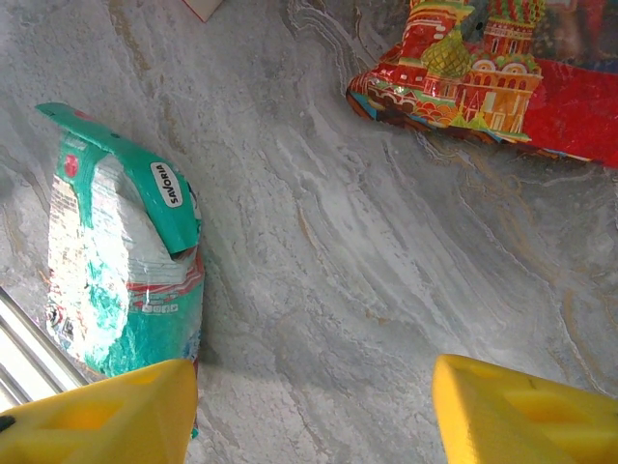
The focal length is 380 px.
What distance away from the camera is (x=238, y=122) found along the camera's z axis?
208 mm

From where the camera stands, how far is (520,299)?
177 mm

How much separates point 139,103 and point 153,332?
0.443ft

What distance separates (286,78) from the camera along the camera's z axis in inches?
7.83

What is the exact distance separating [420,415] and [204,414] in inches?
5.05

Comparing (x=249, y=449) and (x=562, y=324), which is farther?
(x=249, y=449)

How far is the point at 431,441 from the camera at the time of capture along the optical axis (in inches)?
7.65

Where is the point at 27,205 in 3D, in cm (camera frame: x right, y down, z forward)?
(-19.2, -1.8, 25.3)

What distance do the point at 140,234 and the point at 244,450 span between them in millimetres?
147

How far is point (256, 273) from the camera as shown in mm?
213

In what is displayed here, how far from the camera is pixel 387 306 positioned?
194 millimetres

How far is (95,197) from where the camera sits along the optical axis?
17.3cm

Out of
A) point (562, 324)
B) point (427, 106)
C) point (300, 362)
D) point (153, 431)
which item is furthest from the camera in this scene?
point (300, 362)

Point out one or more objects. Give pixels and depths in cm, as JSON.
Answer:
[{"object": "red packet", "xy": [483, 82], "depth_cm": 14.0}, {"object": "teal packet", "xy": [116, 271], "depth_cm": 17.5}]

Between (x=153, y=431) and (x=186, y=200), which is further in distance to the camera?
(x=186, y=200)

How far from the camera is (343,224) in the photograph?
0.197 meters

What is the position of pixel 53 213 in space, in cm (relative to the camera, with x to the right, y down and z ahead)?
(-14.4, -1.1, 21.0)

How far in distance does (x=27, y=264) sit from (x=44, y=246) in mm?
21
